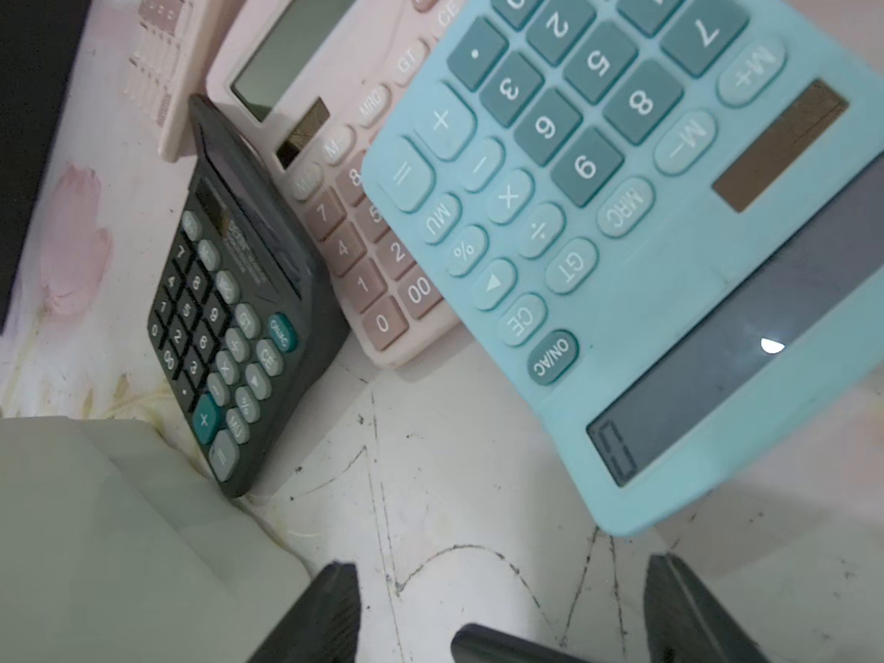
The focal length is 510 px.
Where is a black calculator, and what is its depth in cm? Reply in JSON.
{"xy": [244, 321], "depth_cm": 22.5}
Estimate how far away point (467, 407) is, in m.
0.196
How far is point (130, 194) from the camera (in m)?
0.333
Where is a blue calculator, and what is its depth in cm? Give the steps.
Pixel: (687, 215)
Opposite edges: (421, 69), (861, 377)
Apparent span = sqrt((861 - 421)^2 + (377 - 69)^2) = 537 px
Actual span: about 14.8 cm
Distance from the camera = focal length * actual span / apparent span = 510 * 14.8 / 537 = 14.1 cm
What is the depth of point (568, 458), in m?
0.145
